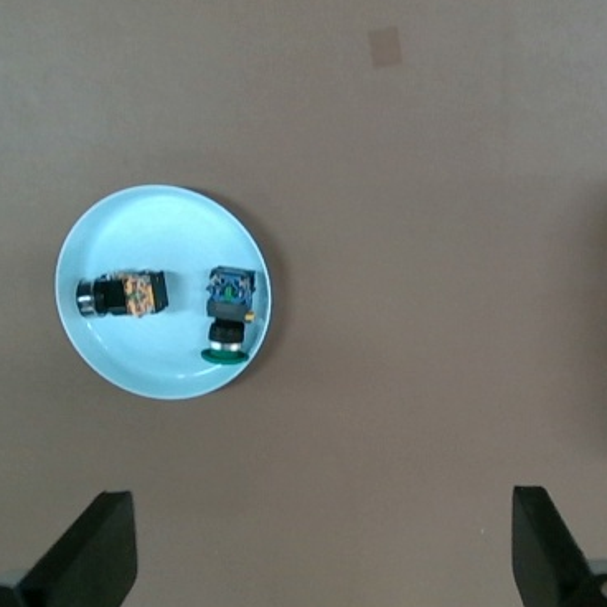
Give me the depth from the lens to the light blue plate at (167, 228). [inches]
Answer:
21.3 in
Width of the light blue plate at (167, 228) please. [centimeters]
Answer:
18.4 cm
